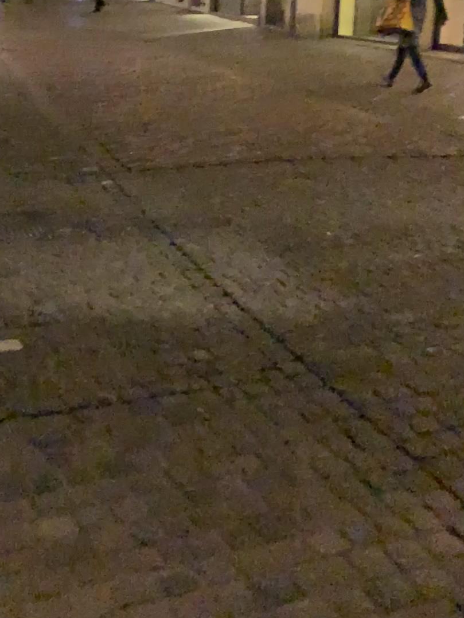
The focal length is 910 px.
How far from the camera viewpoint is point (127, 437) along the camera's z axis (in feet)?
8.62

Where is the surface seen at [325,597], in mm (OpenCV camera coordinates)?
(201, 622, 2005)

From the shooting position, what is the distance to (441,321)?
3.51 metres

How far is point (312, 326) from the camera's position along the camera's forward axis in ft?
11.3

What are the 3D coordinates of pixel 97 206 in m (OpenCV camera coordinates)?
(-0.73, -0.56, 4.89)

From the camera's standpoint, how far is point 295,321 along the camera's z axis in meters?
3.48

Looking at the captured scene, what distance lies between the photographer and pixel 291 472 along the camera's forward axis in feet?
8.16

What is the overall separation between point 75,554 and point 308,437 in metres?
0.84

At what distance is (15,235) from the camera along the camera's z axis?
438 centimetres

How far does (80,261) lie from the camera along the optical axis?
406 cm

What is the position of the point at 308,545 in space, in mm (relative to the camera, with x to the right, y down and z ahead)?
(178, 557, 2182)

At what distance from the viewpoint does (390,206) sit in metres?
4.98

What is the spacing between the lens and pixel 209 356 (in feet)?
10.4
